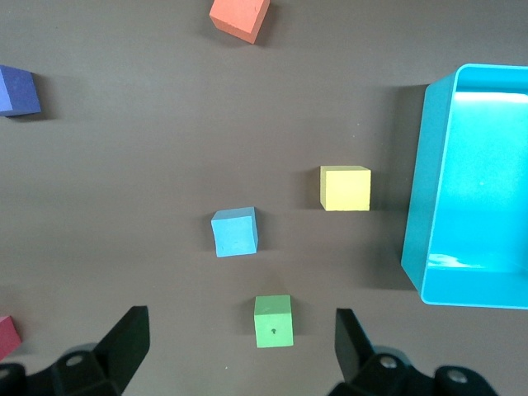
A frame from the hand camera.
- In the image, to move the resting block seen at column 274, row 325 to the blue block seen at column 233, row 224, is the direction down or up?
- Up
- Does the resting block seen at column 274, row 325 measure more than 3 centimeters in width?
- Yes
